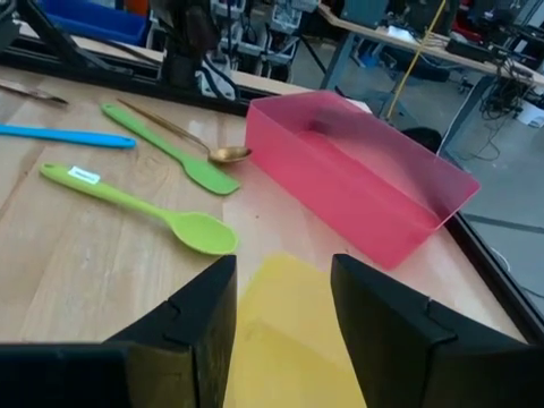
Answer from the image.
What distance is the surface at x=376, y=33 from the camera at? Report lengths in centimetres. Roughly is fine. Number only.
197

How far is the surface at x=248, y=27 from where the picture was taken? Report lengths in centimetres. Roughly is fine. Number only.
197

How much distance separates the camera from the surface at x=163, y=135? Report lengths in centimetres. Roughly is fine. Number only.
45

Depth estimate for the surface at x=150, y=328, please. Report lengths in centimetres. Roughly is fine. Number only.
6

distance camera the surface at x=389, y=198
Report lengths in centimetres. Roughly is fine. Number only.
51

